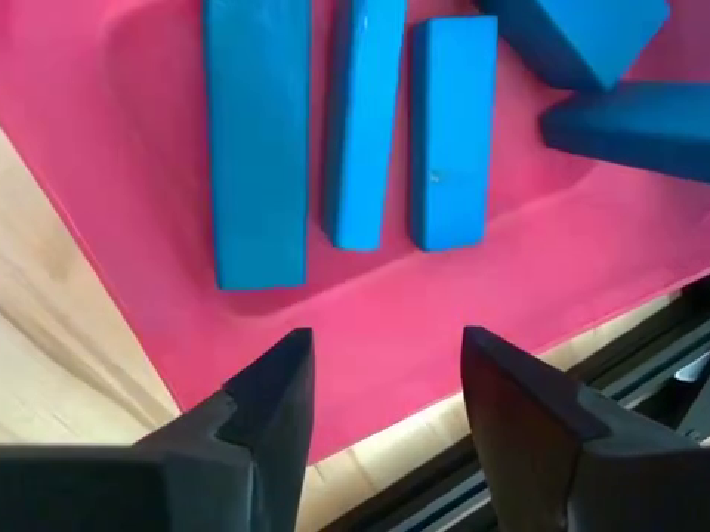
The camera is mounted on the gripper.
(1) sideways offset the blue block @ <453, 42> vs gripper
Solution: 2.2 centimetres to the right, more or less.
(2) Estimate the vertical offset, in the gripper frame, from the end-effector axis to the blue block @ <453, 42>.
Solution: Shift 6.9 centimetres up.
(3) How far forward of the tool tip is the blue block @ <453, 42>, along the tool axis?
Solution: Approx. 5.8 centimetres.
